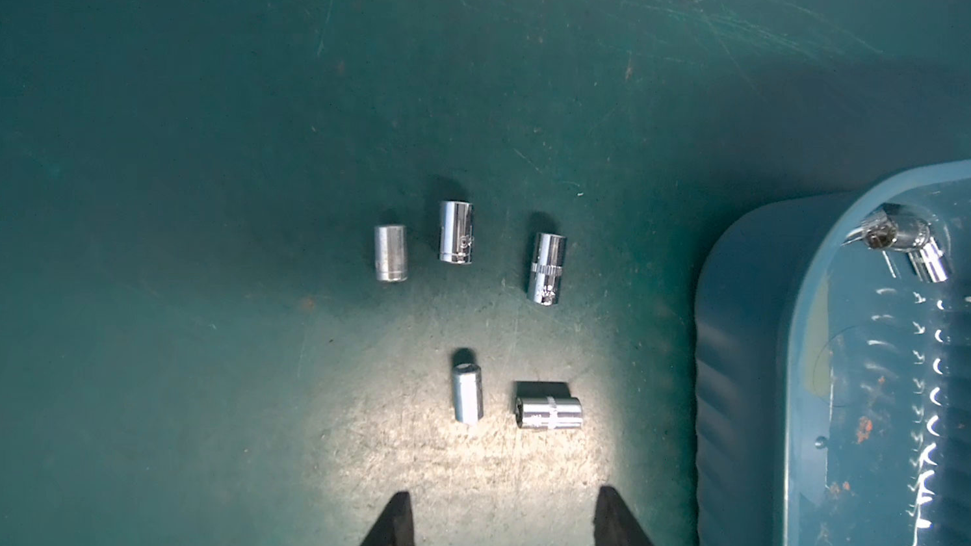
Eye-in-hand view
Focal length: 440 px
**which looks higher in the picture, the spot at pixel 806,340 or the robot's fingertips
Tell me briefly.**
The spot at pixel 806,340 is higher in the picture.

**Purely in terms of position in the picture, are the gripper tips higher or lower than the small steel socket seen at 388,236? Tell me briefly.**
In the picture, the gripper tips appear lower than the small steel socket seen at 388,236.

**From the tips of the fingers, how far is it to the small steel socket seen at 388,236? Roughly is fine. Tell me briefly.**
Approximately 9 centimetres.

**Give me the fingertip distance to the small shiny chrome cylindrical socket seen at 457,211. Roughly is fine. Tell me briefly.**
Looks like 8 centimetres.

